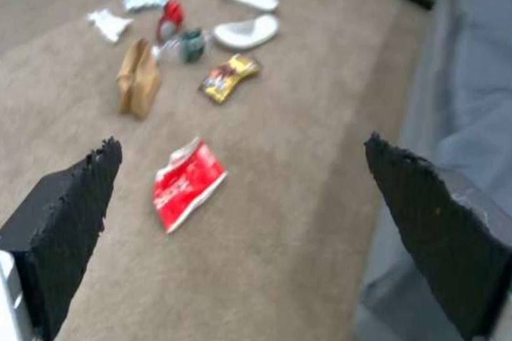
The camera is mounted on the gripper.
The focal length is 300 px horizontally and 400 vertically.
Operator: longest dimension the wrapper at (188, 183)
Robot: 15.8 centimeters
